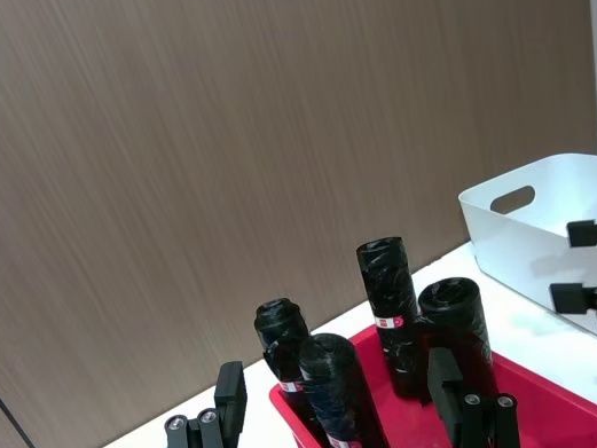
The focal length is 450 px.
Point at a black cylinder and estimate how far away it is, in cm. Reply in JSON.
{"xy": [337, 391], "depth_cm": 29.8}
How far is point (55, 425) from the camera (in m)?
0.511
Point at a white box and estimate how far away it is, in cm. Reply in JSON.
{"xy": [520, 245], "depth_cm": 51.5}
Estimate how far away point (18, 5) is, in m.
0.427
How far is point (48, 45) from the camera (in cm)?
44.3
